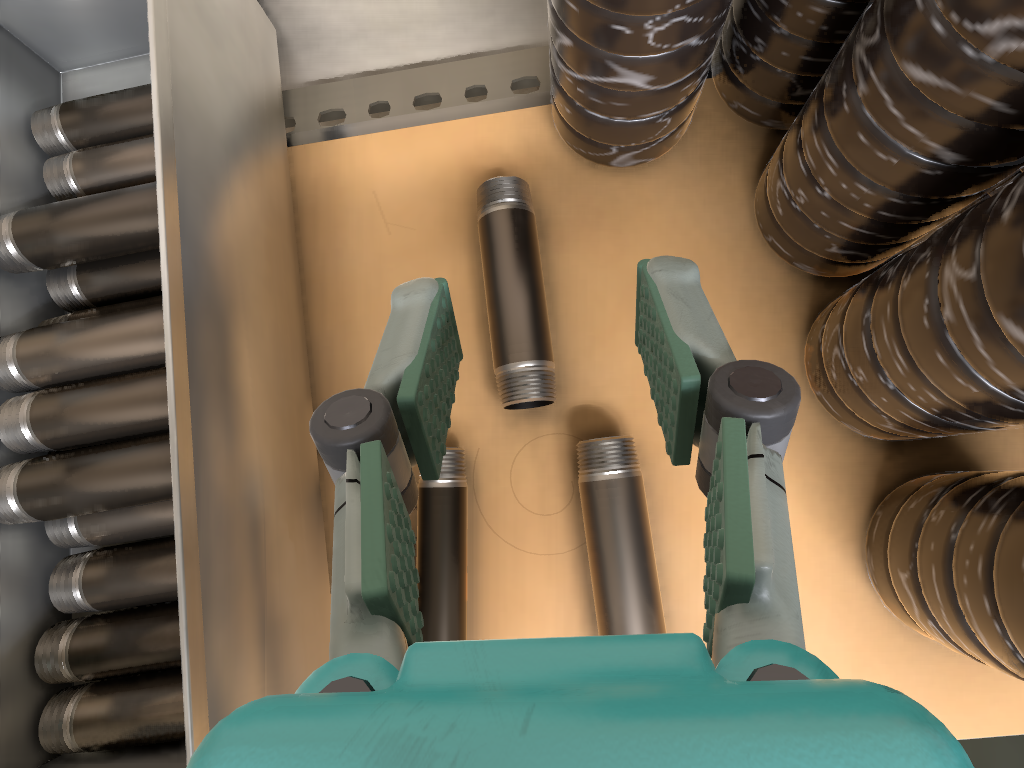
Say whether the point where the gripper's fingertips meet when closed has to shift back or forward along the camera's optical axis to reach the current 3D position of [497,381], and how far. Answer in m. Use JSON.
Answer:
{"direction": "forward", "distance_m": 0.115}

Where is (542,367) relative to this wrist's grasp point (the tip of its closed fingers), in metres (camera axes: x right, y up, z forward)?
(0.005, -0.003, 0.106)

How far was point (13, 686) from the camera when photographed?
0.233 metres

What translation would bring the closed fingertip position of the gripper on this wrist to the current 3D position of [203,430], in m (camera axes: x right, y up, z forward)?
(-0.106, -0.025, 0.049)

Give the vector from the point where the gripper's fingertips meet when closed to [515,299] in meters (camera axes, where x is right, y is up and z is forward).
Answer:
(-0.006, 0.026, 0.109)

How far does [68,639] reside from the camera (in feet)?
0.776

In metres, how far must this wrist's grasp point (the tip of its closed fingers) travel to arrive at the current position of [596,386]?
0.131

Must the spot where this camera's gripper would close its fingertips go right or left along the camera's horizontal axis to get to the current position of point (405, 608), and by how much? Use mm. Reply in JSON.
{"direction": "left", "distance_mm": 24}

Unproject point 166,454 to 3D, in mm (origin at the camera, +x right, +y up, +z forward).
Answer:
(-131, -27, 220)

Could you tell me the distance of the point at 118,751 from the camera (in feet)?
0.790

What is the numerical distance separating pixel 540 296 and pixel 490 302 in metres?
0.022

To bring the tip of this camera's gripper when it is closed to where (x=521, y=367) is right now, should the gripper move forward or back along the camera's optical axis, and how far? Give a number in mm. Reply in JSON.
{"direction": "forward", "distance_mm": 104}

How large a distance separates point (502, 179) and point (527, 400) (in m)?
0.099

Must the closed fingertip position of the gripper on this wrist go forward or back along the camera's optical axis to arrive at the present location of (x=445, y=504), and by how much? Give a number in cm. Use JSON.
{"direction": "forward", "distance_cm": 10.4}

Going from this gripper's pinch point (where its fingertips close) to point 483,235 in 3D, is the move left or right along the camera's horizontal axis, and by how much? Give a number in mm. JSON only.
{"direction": "left", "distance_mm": 21}

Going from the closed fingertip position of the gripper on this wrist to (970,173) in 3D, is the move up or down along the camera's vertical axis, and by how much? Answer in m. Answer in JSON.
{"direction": "up", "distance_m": 0.052}

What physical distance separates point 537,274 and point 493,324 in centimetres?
2.9

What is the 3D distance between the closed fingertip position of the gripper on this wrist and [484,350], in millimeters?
136

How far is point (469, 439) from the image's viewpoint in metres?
0.264

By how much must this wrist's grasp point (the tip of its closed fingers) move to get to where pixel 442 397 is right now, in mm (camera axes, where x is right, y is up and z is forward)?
(-23, -13, -9)
